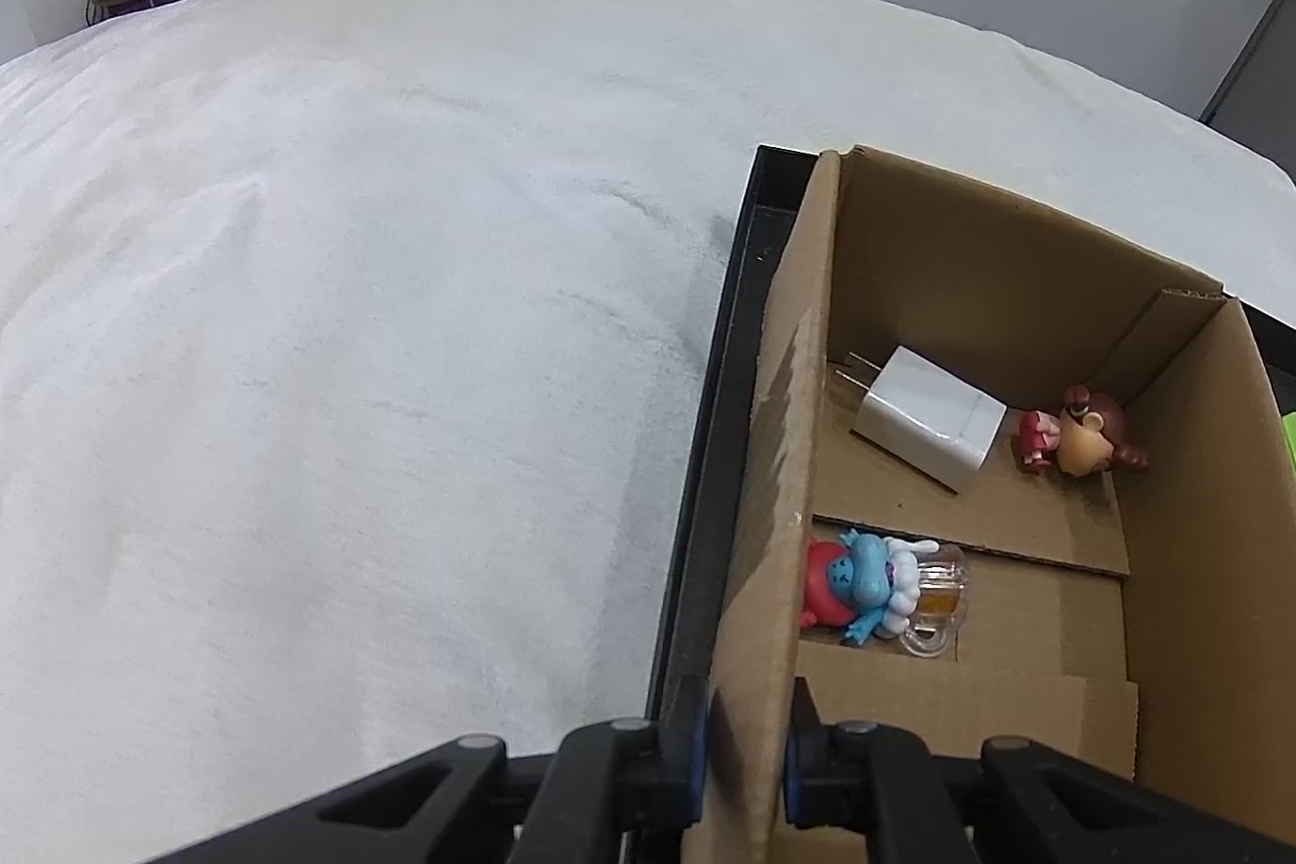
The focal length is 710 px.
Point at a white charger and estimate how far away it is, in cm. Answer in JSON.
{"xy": [928, 432], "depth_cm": 23.0}
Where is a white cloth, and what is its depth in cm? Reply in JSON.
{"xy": [358, 350], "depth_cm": 25.0}
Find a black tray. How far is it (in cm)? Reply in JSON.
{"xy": [703, 482], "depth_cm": 23.5}
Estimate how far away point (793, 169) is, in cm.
29.5
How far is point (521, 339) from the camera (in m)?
0.261
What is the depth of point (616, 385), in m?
0.257
